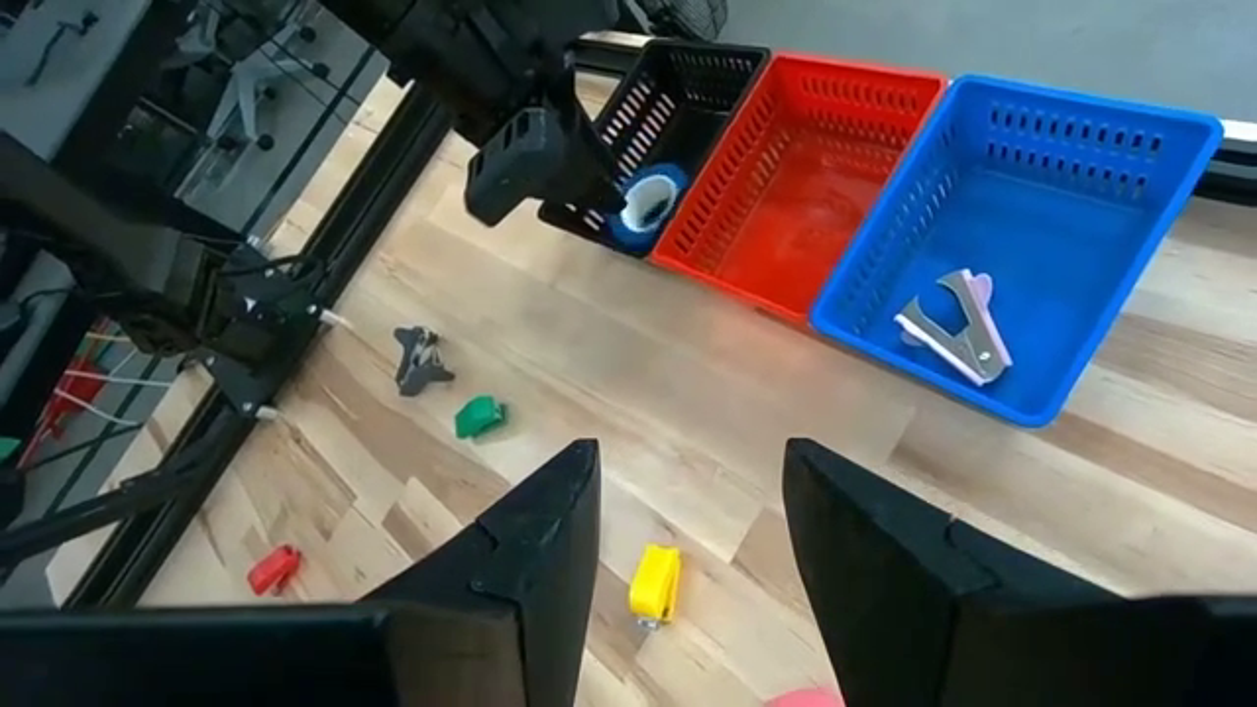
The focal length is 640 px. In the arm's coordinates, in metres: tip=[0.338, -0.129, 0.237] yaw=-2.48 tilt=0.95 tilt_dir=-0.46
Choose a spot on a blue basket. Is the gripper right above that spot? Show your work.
Blue basket: at (1100, 218)
Going straight down, the gripper lands at: (934, 594)
Offset right in the image ~ 0.113 m
Offset up in the image ~ 0.171 m
Image right, in the arm's axes = (cos(yaw), sin(yaw)) = (cos(-2.48), sin(-2.48)) = (-0.789, -0.614)
Image up, in the arm's axes = (-sin(yaw), cos(yaw)) = (0.614, -0.789)
Move = offset right * image right + offset up * image up = 0.113 * (-0.789, -0.614) + 0.171 * (0.614, -0.789) = (0.016, -0.204) m
Target = tip + move = (0.338, -0.129) + (0.016, -0.204) = (0.354, -0.333) m
Length of the move = sqrt(0.016**2 + (-0.204)**2) = 0.205 m
Lined up (within 0.02 m)? 0.205 >= 0.02, so no
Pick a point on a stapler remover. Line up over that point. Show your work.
Stapler remover: at (975, 348)
Going straight down, the gripper lands at: (934, 594)
Offset right in the image ~ 0.042 m
Offset up in the image ~ 0.111 m
Image right, in the arm's axes = (cos(yaw), sin(yaw)) = (cos(-2.48), sin(-2.48)) = (-0.789, -0.614)
Image up, in the arm's axes = (-sin(yaw), cos(yaw)) = (0.614, -0.789)
Move = offset right * image right + offset up * image up = 0.042 * (-0.789, -0.614) + 0.111 * (0.614, -0.789) = (0.035, -0.113) m
Target = tip + move = (0.338, -0.129) + (0.035, -0.113) = (0.373, -0.242) m
Length of the move = sqrt(0.035**2 + (-0.113)**2) = 0.118 m
Lined up before moving (within 0.02 m)? 0.118 >= 0.02, so no
